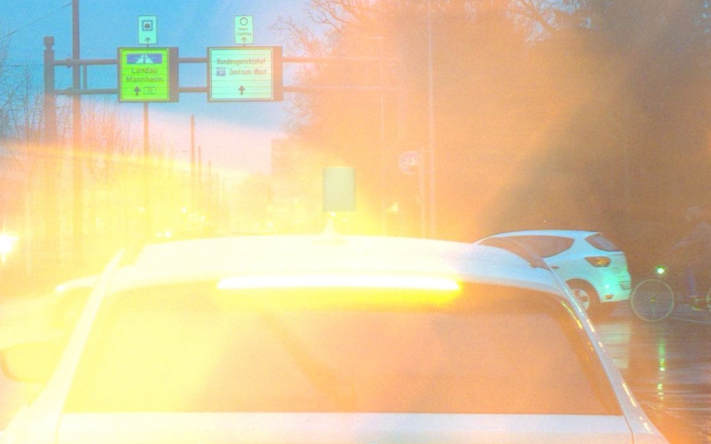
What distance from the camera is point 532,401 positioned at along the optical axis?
4950 millimetres

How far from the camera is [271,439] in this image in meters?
4.88

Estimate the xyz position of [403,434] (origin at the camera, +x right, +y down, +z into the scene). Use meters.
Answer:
(0.11, 0.46, 4.89)

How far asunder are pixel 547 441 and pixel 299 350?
58cm

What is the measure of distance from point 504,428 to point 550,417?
0.35 feet

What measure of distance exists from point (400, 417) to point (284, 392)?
260 millimetres

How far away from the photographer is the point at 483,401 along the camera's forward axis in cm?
489

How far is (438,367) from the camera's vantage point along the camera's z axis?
16.0 feet

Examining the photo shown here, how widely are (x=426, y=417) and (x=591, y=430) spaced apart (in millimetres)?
364

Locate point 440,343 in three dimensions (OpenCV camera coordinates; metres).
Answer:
(0.19, 0.26, 4.91)

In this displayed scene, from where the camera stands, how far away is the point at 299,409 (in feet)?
16.0

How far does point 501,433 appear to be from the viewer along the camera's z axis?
4888 mm

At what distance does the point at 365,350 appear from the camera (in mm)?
4915

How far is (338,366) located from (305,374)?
7 cm

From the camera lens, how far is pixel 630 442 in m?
4.96

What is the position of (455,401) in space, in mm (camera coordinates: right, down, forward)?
(220, 391, 4888)

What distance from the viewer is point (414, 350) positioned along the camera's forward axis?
4935 mm

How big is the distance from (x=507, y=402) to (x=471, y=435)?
108 millimetres
